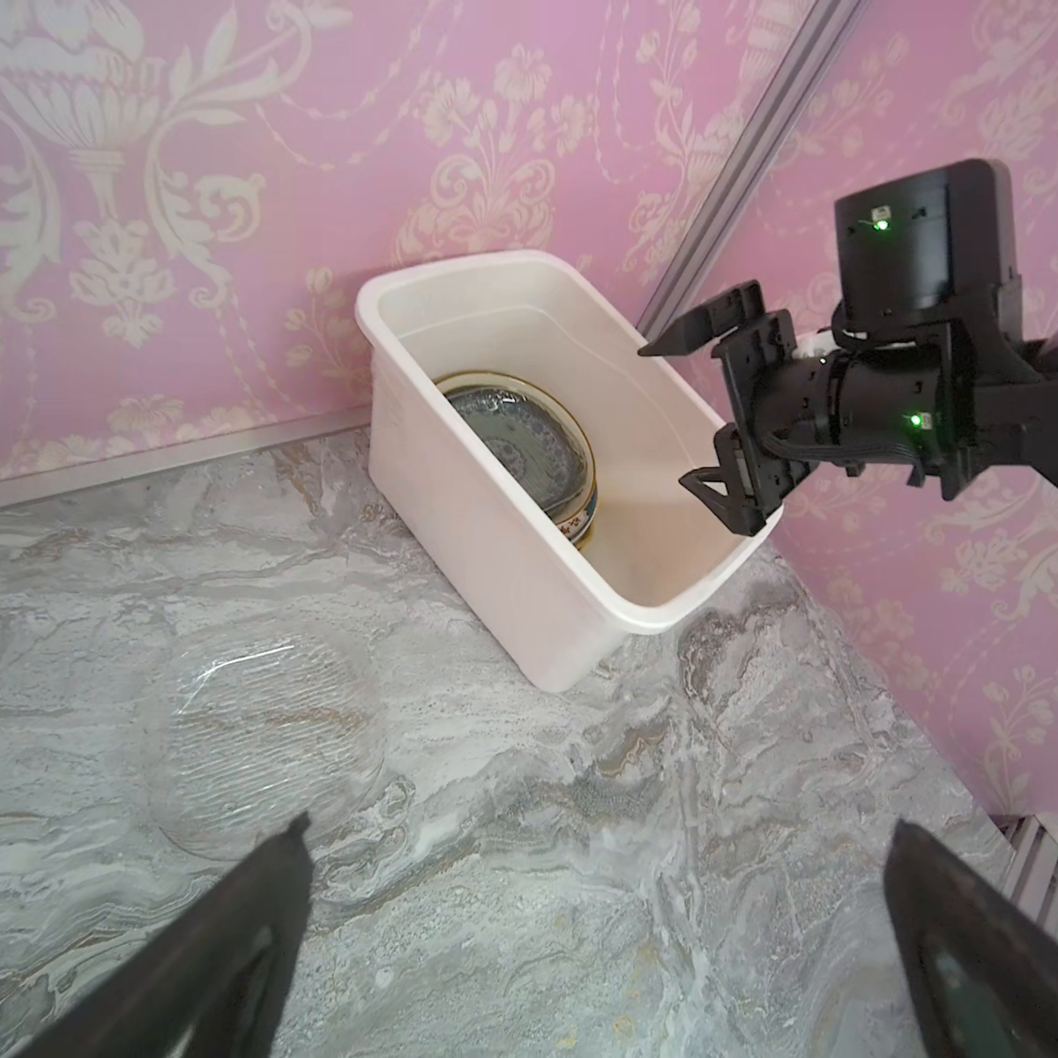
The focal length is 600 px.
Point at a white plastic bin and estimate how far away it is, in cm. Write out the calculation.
Location: (562, 632)
Opposite edges: (402, 269), (680, 620)
Size in the image = √((680 − 402)² + (620 − 269)²) = 448 px
Actual size ≈ 32.9 cm
Depth = focal length × actual size / size in the image = 600 × 32.9 / 448 = 44.1 cm
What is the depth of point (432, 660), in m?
0.493
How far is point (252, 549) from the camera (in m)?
0.483
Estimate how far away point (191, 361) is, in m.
0.472
